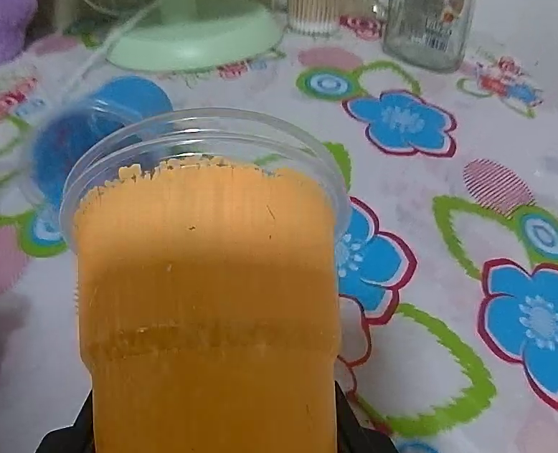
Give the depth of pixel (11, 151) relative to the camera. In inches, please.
Roughly 10.9 in.

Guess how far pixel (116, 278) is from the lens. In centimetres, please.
Roughly 8.2 cm.

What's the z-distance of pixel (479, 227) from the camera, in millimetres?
Roughly 235 mm.

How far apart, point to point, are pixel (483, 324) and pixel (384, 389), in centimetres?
Roughly 6.3 cm.

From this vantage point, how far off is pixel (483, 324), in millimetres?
Roughly 190 mm.

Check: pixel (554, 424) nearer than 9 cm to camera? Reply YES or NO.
NO.

